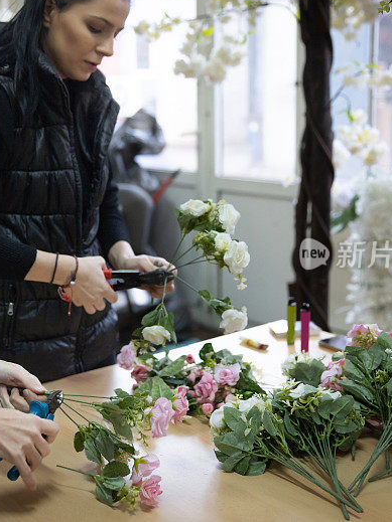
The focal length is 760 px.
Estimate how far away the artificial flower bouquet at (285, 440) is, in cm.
134.1
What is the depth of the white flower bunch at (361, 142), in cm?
331.1
